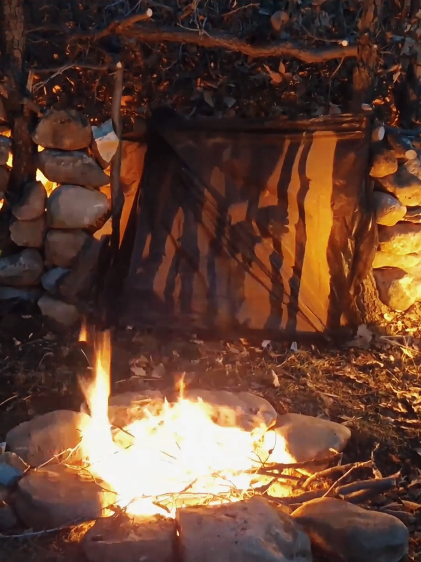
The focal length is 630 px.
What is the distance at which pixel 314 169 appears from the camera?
13.0ft

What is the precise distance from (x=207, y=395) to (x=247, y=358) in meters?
0.70

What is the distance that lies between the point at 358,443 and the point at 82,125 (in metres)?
2.42

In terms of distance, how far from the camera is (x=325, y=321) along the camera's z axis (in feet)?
13.2

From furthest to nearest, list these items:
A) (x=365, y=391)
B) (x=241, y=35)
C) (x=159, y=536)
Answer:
(x=241, y=35)
(x=365, y=391)
(x=159, y=536)

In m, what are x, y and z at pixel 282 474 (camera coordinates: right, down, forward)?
(0.30, 0.80, 2.60)

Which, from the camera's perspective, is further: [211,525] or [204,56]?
[204,56]

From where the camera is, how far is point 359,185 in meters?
4.04

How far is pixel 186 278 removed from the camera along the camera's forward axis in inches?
157

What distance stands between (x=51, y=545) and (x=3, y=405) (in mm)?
1061

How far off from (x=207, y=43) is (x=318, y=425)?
2.45 m

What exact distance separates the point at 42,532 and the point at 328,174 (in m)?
2.69

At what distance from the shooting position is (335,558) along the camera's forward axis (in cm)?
219

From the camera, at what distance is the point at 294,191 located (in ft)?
13.1

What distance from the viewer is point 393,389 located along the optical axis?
3.52 metres

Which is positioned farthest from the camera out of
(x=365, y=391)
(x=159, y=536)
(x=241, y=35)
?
(x=241, y=35)

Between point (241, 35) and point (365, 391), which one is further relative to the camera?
point (241, 35)

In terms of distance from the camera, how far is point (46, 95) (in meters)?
4.39

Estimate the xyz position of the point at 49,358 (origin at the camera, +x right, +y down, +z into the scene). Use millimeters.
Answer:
(-917, 444, 3613)

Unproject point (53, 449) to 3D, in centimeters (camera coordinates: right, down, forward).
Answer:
(-67, 72, 269)

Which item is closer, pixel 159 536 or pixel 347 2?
pixel 159 536

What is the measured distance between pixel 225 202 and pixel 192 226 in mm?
256

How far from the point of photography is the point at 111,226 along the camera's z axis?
4.16 metres
